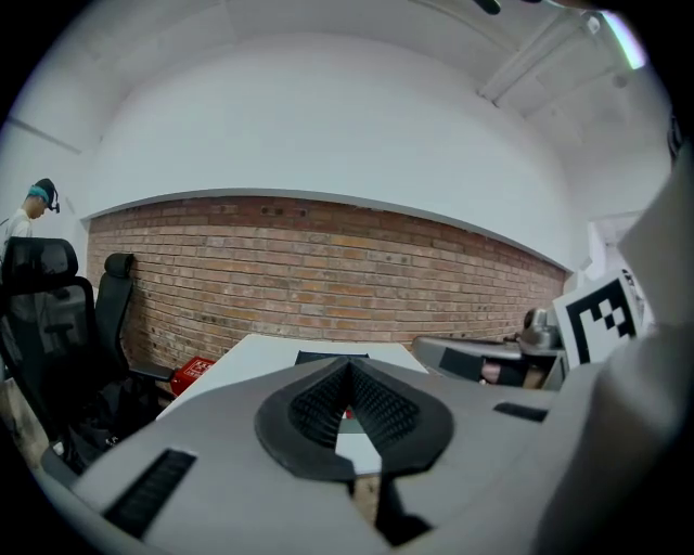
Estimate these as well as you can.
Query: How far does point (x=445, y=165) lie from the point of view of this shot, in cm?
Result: 68.1 centimetres
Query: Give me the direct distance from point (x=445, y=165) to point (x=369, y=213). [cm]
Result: 49.1 centimetres
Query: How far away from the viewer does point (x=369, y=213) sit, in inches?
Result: 31.0 inches
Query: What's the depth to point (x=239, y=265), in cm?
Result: 72.1 centimetres
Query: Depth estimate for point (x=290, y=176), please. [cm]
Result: 59.8 centimetres
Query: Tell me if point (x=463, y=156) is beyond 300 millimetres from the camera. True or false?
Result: true
